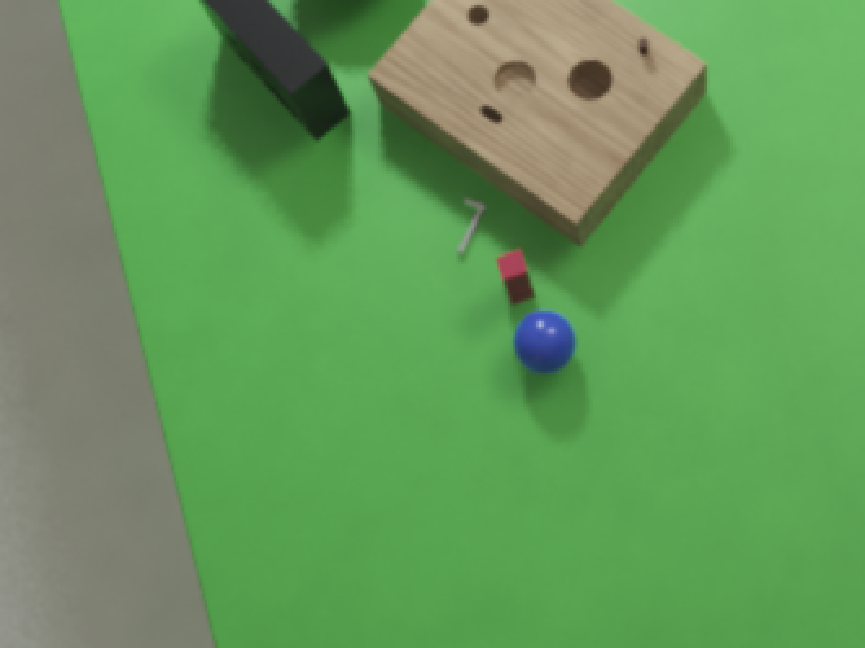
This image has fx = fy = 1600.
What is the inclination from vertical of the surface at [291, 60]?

90 degrees

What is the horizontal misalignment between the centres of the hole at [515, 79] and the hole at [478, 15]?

5.7 centimetres

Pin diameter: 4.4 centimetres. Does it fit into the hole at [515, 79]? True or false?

false

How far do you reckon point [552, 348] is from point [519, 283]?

5.2 centimetres

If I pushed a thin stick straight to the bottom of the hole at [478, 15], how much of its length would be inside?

1.4 centimetres

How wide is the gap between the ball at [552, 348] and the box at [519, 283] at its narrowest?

1.9 centimetres

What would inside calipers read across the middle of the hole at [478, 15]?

1.6 centimetres

